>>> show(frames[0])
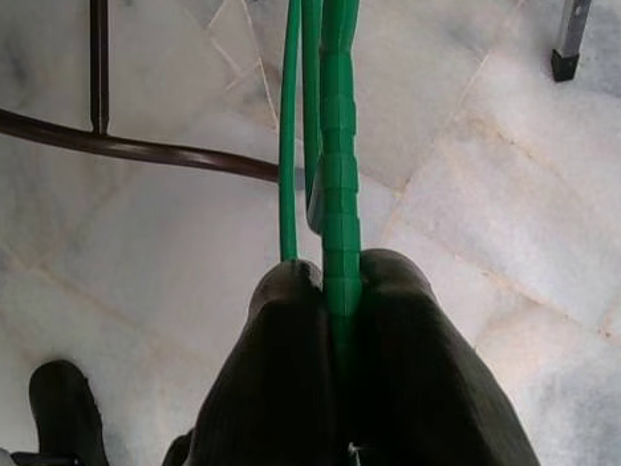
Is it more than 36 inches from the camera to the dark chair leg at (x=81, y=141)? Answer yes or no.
No.

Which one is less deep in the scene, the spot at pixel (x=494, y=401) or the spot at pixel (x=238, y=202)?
The spot at pixel (x=494, y=401).

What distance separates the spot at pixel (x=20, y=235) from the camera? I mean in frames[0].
26.0 inches.

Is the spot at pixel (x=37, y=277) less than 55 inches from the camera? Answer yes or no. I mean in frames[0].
Yes.

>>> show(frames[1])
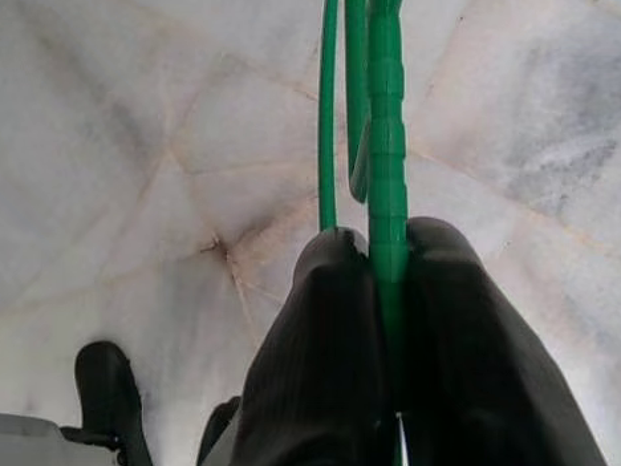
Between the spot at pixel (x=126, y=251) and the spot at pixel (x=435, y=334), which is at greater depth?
The spot at pixel (x=126, y=251).

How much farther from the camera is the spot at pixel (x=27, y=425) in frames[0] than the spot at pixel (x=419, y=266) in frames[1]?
22.5 inches.

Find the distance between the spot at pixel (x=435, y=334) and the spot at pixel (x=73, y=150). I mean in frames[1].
28.2 inches.

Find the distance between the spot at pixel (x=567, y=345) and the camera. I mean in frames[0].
24.6 inches.

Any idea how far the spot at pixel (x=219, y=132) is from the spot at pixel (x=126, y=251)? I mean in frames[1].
7.5 inches.

